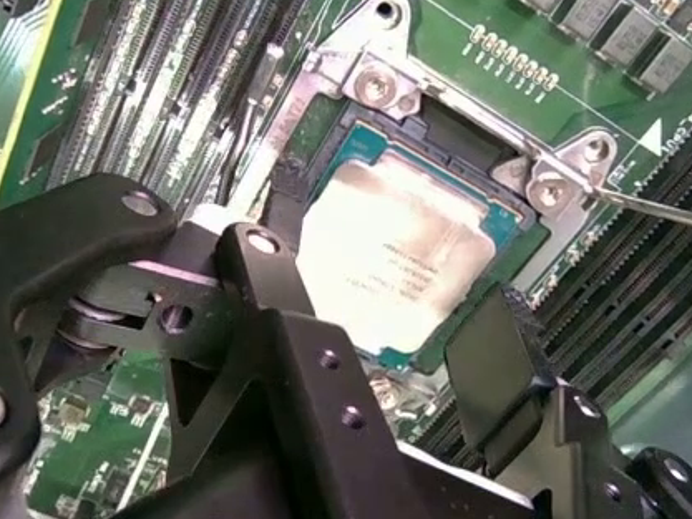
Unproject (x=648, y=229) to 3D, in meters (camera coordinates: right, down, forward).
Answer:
(0.072, -0.007, 0.157)

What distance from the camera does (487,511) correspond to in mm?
84

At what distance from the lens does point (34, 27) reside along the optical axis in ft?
0.459

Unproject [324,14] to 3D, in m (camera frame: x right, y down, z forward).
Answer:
(-0.004, -0.050, 0.138)

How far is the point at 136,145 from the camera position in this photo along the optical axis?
0.149 metres

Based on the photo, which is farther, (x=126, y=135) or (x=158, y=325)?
(x=126, y=135)

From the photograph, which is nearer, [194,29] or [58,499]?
[194,29]

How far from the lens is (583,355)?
0.582 ft

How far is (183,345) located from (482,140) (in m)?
0.082

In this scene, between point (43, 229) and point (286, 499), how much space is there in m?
0.049

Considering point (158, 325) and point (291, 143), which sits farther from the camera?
point (291, 143)

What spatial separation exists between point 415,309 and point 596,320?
0.160 ft

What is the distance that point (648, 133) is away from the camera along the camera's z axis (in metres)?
0.150

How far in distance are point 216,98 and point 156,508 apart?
10.1cm

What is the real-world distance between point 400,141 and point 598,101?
0.044 meters

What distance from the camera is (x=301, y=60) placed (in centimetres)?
14.2

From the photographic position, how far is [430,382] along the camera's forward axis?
18.2cm

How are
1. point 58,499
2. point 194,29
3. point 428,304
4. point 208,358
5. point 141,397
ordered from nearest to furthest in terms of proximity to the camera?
point 208,358 → point 194,29 → point 428,304 → point 141,397 → point 58,499

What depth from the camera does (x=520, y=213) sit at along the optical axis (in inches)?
6.11

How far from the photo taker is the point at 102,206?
100 millimetres

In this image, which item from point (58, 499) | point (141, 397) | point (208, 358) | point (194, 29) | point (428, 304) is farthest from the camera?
point (58, 499)

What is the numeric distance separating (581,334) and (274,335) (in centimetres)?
11.4

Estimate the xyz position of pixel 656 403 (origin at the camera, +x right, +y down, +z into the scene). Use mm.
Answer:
(87, 41, 183)
